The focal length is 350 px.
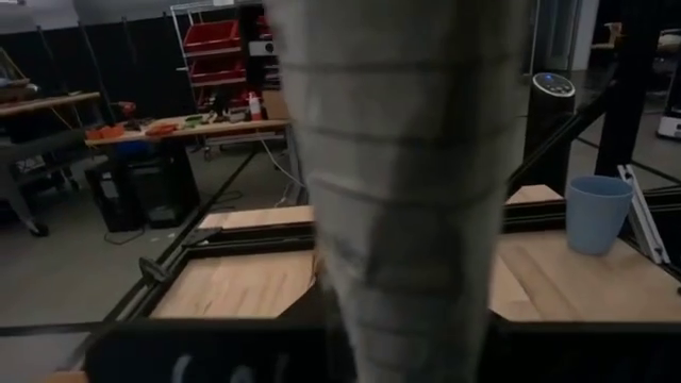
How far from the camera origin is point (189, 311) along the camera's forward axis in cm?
49.0

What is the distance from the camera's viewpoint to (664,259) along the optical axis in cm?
48.1

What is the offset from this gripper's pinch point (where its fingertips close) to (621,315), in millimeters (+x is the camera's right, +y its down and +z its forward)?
(319, 123, 292)

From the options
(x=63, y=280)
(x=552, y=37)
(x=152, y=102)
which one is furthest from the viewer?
(x=552, y=37)

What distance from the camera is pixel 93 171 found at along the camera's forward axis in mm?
2709

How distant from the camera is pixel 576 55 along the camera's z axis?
4228 mm

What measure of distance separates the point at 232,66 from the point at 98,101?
148.3 cm

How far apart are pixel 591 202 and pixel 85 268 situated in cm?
273.6

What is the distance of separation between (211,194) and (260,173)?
56.8cm

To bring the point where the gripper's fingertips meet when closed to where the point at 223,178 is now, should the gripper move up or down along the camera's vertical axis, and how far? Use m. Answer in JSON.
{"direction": "up", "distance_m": 0.188}

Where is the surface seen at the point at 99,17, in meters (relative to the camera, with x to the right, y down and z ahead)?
(-2.897, -2.110, 4.054)

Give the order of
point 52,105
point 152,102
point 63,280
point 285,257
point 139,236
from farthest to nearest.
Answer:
point 152,102 → point 52,105 → point 139,236 → point 63,280 → point 285,257

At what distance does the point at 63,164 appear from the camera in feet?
10.81

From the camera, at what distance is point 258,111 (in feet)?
8.78

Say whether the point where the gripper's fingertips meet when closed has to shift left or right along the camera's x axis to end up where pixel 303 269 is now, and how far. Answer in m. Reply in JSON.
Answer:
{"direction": "left", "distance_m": 0.073}

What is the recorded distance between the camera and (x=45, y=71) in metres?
3.87

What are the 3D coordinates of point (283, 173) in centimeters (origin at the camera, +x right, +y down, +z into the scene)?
(-59.8, -21.0, 348.3)

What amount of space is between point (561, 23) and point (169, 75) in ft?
15.43

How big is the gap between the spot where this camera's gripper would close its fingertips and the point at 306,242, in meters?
0.51

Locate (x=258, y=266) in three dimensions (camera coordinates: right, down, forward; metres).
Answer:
(-0.142, 0.120, 0.575)

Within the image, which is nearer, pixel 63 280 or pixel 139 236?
pixel 63 280

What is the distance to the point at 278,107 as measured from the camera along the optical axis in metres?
2.54

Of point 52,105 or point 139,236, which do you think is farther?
point 52,105

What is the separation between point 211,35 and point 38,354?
3.22m

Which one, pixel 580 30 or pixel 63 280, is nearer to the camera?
pixel 63 280

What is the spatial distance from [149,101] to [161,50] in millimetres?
591

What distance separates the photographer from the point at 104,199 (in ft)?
9.04
